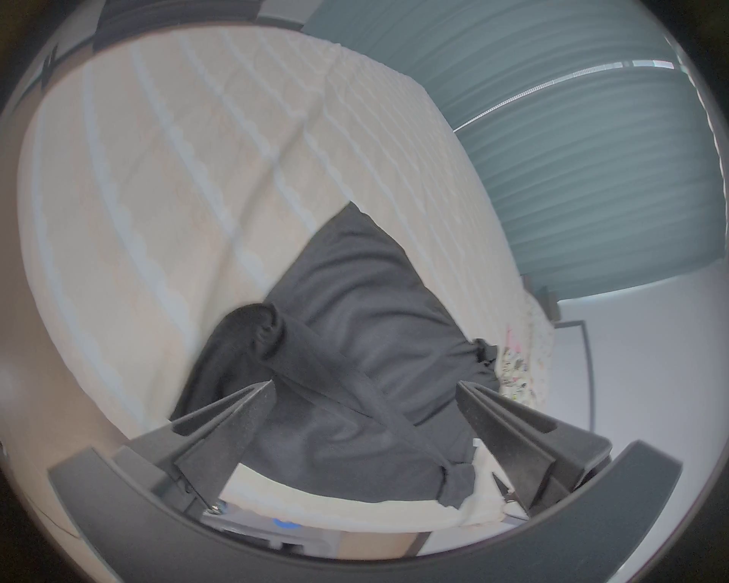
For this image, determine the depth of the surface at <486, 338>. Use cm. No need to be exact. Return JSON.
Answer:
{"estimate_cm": 48}
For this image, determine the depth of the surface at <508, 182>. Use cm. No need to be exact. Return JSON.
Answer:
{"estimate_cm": 111}
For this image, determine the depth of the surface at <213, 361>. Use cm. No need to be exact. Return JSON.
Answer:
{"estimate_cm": 11}
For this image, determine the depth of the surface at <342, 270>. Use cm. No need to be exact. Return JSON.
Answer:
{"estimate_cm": 20}
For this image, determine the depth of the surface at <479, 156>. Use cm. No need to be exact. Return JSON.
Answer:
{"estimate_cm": 111}
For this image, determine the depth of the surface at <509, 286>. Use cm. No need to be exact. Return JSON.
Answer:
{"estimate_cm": 83}
